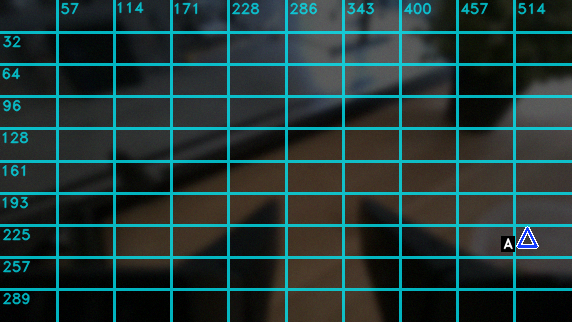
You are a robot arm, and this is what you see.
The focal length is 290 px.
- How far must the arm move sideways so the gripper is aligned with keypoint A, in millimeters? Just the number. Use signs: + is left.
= -143
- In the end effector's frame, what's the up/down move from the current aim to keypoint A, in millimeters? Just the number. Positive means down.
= 52
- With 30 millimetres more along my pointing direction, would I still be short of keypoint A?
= yep
